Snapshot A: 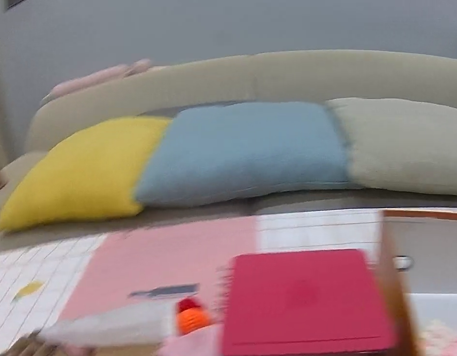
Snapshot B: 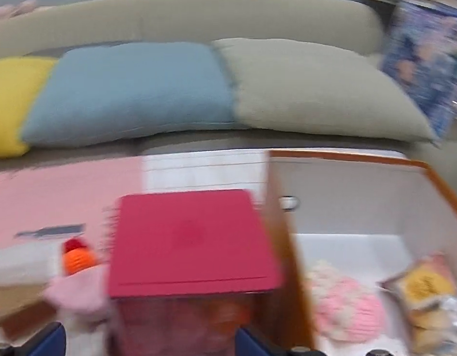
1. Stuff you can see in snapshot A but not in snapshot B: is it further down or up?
up
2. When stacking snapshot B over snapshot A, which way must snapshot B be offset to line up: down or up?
down
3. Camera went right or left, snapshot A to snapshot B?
right
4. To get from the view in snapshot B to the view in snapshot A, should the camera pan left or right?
left
